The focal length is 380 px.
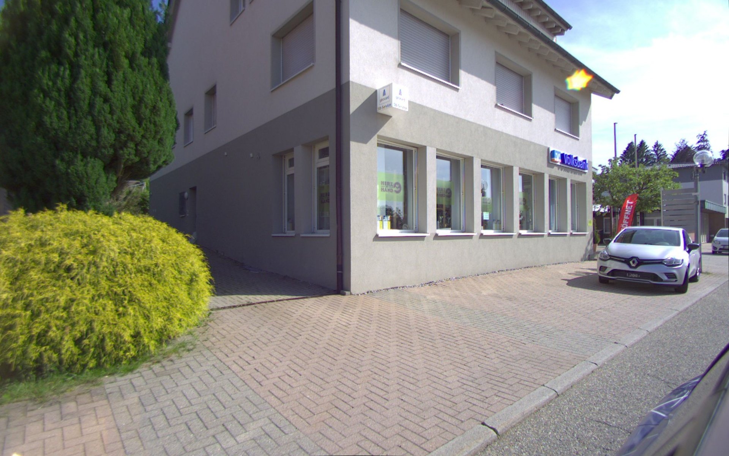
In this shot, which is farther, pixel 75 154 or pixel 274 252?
pixel 274 252

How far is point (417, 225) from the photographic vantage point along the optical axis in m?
8.87

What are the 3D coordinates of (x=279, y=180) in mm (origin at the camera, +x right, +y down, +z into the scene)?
(-2064, -1073, 9676)

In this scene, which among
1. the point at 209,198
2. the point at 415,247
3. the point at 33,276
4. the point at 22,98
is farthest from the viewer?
the point at 209,198

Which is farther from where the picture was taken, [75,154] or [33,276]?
[75,154]

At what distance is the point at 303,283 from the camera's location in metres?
8.00

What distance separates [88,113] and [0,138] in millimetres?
1090

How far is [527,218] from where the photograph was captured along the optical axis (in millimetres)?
13172

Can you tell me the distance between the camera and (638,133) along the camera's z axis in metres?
22.4

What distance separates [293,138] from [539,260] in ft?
28.3

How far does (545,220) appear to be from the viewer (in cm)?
1260

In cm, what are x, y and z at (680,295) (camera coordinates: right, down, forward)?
(654, 142, 769)

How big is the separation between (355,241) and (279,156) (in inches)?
149

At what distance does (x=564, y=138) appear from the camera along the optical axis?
13614mm

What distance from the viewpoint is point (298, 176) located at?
8643 millimetres

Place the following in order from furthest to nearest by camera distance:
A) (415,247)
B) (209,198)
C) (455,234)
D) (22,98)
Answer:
(209,198) > (455,234) > (415,247) > (22,98)

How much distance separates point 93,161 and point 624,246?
10754 mm

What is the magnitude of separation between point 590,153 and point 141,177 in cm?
1584

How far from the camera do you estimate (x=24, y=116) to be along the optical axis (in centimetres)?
479

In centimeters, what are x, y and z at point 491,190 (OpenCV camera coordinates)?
(400, -97, 1147)

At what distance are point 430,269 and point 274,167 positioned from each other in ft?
15.1

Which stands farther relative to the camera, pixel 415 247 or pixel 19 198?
pixel 415 247

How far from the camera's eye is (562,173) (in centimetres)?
1349
